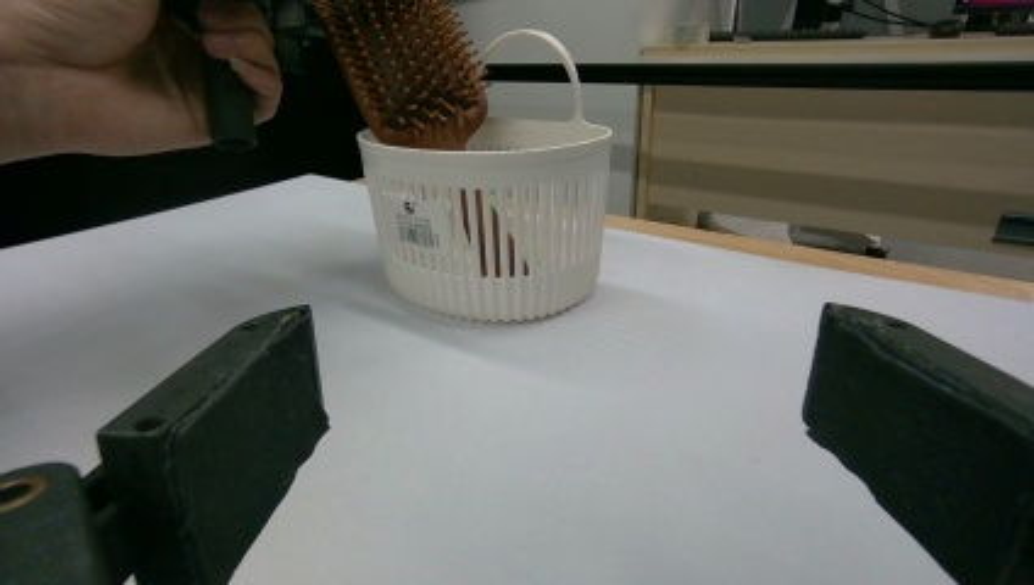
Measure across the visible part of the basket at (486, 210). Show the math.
Physical span ~ 14.2 cm
Edges: (371, 205), (607, 157)
Apparent span = sqrt((607 - 371)**2 + (205 - 157)**2) = 241 px
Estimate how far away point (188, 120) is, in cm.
29.9
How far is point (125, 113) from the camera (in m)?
0.28
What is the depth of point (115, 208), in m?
0.92
